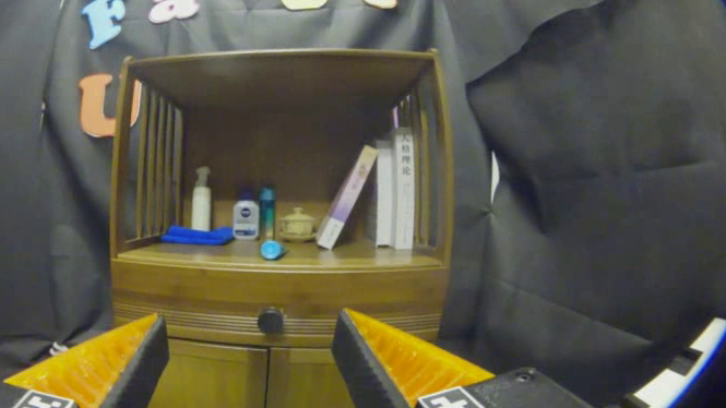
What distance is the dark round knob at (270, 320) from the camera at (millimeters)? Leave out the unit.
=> 467
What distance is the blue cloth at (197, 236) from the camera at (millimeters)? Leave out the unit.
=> 687
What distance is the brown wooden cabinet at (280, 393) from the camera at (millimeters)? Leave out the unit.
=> 504
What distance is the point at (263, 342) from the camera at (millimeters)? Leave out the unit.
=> 501
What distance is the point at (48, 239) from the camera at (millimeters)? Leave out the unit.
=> 951
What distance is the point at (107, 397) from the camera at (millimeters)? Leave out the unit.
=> 65
